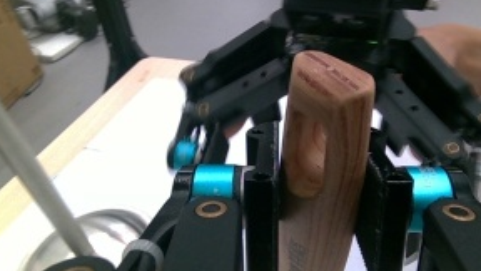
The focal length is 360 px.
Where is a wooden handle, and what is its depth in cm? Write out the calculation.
Position in the image: (323, 186)
Endpoints: (286, 187), (357, 195)
Span in the image = sqrt((357 - 286)^2 + (195 - 187)^2) = 71 px
Physical span ≈ 1.8 cm
Depth = focal length * physical span / span in the image = 360 * 1.8 / 71 = 9.1 cm
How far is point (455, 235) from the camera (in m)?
0.066
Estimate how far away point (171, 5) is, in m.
2.489
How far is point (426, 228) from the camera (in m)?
0.076
